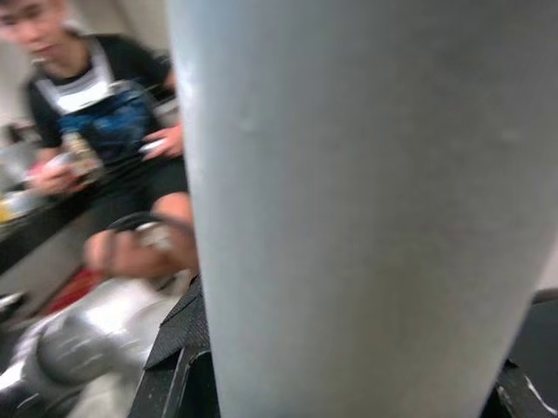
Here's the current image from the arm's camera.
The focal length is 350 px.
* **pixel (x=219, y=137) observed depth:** 5 centimeters
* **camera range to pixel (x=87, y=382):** 26 centimeters
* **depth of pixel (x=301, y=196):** 5 centimeters
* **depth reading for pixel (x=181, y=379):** 6 centimeters
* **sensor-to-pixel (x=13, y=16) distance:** 90 centimeters
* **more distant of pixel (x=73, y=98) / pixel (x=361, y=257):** Pixel (x=73, y=98)
